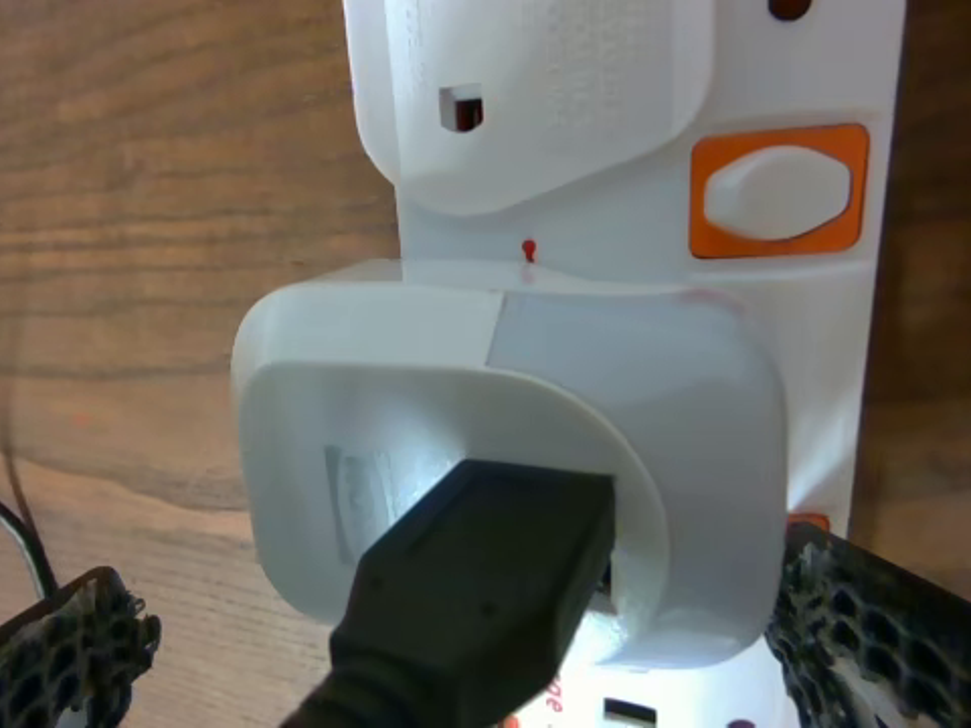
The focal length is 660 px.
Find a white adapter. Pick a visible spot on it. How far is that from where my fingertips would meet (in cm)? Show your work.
Where the fingertips would meet: pixel (425, 601), depth ≈ 9.5 cm
White adapter: pixel (628, 148), depth ≈ 8.3 cm
Ahead = object depth − fingertip depth = 8.3 − 9.5 = -1.2 cm
Right of the fingertips ≈ 2.6 cm
Down from the fingertips ≈ -6.2 cm
Straight-line distance = √(ahead² + right² + down²) = √((-1.2)² + 2.6² + (-6.2)²) = 6.8 cm
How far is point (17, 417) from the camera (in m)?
0.195
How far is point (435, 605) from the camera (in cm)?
4.7
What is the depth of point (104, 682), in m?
0.088
